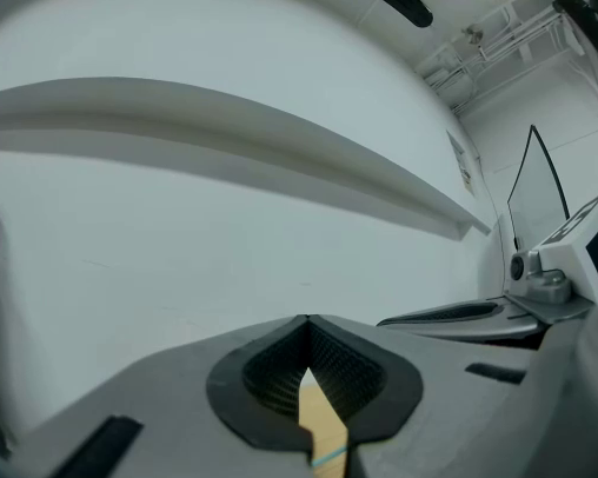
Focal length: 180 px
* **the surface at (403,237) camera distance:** 76.6 centimeters.
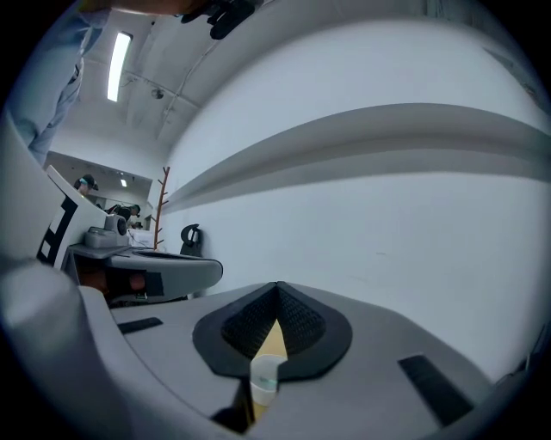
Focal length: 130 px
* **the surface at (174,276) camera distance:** 8.0 centimeters.
